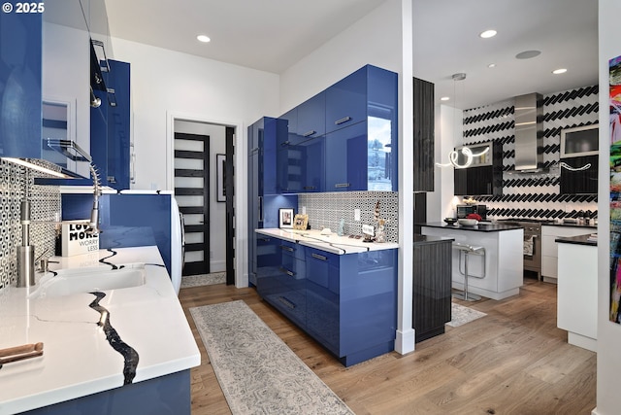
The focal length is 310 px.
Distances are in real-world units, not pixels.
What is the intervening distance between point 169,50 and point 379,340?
4120 millimetres

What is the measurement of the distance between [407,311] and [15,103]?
262 cm

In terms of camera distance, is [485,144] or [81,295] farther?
[485,144]

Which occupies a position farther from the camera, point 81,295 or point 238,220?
point 238,220

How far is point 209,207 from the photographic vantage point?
5328 mm

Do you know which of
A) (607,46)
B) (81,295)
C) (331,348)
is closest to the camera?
(81,295)

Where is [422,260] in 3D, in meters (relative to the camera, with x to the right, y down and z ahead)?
(0.99, 0.47, 2.74)

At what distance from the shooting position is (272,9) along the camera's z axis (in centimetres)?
300

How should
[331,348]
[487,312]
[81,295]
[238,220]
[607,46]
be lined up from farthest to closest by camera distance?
[238,220] > [487,312] > [331,348] > [607,46] > [81,295]

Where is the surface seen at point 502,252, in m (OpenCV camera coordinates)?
(2.36, 0.55, 3.83)

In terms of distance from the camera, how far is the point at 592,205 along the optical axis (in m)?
4.80

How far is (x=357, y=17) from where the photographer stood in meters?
3.05

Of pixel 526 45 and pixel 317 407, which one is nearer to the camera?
pixel 317 407

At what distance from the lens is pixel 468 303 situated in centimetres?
379

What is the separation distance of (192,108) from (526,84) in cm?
504

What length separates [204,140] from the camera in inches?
206

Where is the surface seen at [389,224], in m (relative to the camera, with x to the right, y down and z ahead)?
(0.69, 0.14, 2.72)

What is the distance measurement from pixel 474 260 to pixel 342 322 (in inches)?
102

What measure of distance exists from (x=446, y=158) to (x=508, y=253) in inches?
102

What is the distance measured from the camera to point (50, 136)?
702 millimetres

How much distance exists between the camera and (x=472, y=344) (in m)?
2.73

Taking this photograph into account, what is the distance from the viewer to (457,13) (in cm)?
304

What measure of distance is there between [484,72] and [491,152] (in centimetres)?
172
